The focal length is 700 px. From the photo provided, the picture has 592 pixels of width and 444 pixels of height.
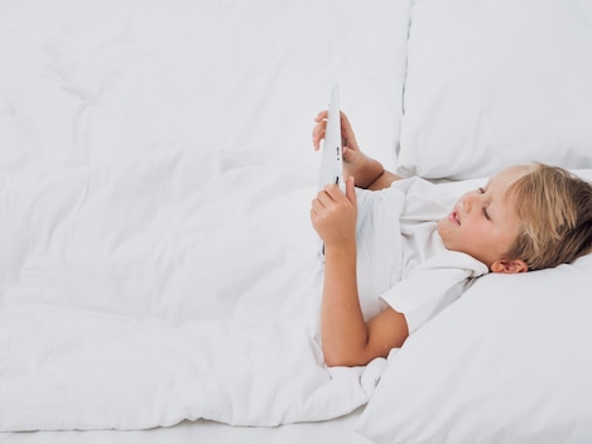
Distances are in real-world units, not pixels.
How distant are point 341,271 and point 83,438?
423mm

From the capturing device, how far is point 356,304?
3.37ft

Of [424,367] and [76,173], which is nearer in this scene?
[424,367]

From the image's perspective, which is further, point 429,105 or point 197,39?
point 197,39

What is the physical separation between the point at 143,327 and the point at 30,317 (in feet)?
0.56

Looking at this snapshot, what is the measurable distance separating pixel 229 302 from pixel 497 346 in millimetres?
424

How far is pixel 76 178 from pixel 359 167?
19.7 inches

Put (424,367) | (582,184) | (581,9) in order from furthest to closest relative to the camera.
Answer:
(581,9)
(582,184)
(424,367)

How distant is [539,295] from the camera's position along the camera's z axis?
3.03ft

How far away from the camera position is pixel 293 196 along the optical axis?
47.9 inches

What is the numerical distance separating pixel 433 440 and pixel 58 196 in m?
0.71

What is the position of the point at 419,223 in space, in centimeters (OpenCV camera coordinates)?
(21, 0, 120)

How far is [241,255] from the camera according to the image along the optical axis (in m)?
1.12

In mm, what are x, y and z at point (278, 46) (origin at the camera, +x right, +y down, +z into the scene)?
(-42, -422, 1681)

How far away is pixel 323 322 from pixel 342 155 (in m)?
0.37

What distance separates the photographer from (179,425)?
37.7 inches

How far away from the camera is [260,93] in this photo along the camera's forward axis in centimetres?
154

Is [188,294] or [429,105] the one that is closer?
[188,294]

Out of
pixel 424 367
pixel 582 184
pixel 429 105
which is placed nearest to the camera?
pixel 424 367

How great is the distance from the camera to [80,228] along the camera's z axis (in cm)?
115

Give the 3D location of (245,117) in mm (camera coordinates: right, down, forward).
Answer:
(-107, -221, 1487)

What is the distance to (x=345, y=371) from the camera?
3.30ft

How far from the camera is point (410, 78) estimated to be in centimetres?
154
